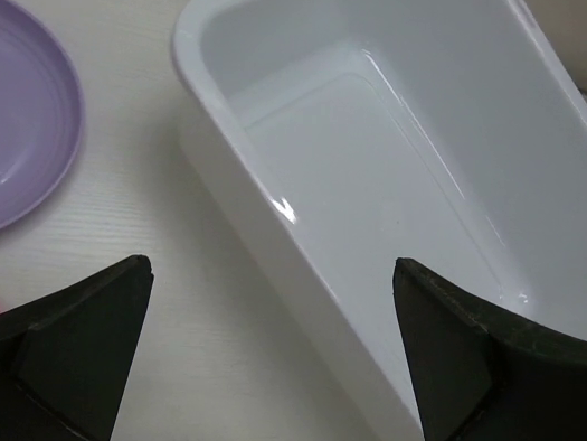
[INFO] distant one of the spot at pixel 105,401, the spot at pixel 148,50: The spot at pixel 148,50
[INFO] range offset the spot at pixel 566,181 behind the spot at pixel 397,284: 286 mm
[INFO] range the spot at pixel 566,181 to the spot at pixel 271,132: 292 mm
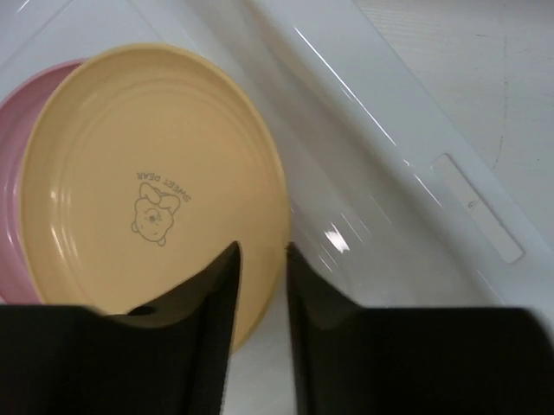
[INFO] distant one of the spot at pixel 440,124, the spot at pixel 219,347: The spot at pixel 440,124
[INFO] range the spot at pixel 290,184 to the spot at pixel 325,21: 117 mm
